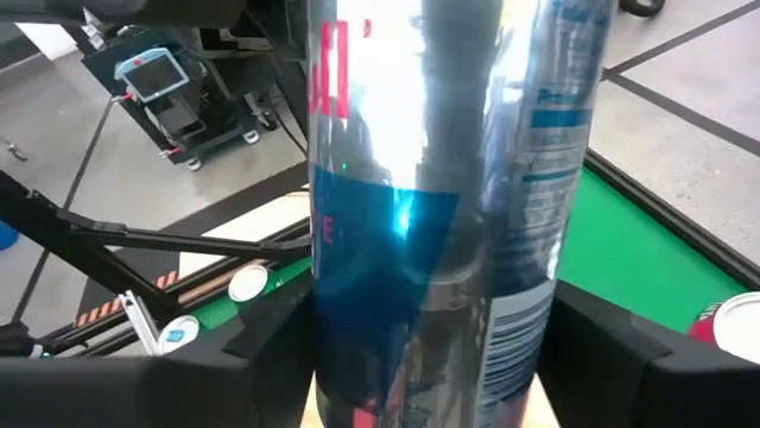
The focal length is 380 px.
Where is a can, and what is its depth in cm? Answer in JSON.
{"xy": [453, 82], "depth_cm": 5.8}
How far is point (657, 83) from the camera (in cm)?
188.5
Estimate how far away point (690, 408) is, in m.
0.052
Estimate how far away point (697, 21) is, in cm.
210.1
